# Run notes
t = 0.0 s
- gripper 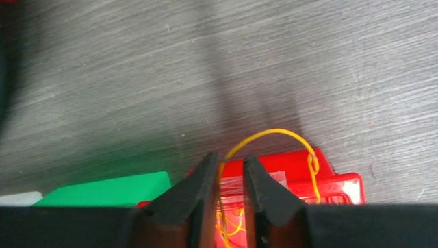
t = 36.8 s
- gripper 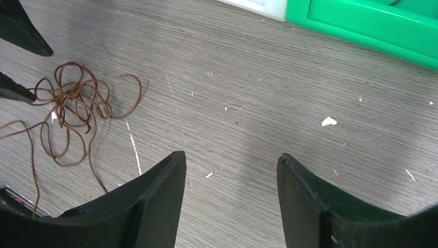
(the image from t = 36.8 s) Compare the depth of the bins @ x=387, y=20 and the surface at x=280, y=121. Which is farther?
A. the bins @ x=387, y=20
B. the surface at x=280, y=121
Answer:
B
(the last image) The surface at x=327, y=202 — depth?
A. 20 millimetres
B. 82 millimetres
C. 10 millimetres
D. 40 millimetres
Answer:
B
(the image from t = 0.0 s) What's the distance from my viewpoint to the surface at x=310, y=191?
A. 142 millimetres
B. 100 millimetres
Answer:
A
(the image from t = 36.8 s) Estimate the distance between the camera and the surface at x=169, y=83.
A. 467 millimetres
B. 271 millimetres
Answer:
B
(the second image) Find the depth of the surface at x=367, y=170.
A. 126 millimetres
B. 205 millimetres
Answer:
B
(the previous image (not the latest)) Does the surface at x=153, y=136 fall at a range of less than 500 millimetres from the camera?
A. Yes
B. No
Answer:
A
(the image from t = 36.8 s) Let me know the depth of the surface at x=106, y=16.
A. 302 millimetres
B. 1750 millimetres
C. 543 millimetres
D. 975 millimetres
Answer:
A
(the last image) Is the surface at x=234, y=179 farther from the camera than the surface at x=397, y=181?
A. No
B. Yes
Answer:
B
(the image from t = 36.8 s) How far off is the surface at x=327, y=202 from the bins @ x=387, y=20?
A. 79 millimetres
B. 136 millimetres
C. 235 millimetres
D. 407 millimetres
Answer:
B
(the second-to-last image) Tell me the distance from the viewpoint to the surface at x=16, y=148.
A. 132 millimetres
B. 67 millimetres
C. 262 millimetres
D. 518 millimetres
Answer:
C
